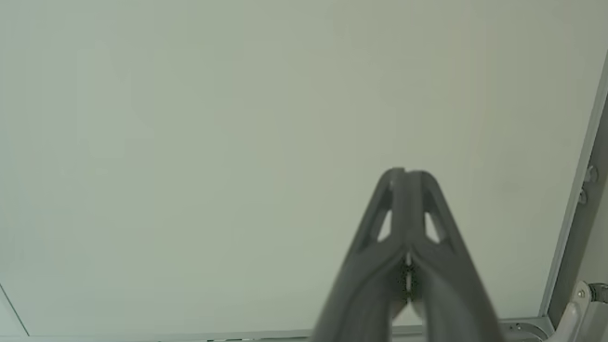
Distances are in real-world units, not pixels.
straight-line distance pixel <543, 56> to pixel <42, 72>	32.0 in
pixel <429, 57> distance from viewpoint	28.4 in
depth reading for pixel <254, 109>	31.5 in
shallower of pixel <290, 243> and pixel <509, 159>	Pixel <509, 159>
